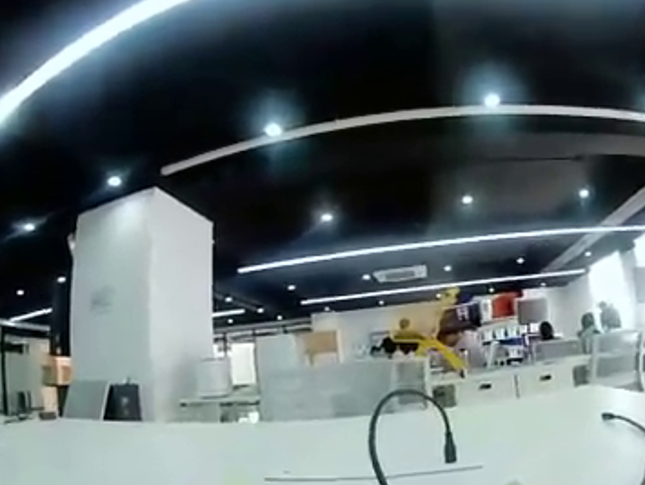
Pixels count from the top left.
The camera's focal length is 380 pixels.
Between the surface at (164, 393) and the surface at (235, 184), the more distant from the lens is the surface at (235, 184).
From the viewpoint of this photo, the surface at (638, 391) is 1.82 metres away.
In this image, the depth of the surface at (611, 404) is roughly 0.57 metres.
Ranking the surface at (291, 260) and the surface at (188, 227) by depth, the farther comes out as the surface at (291, 260).
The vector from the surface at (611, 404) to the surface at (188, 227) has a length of 3.58 metres.
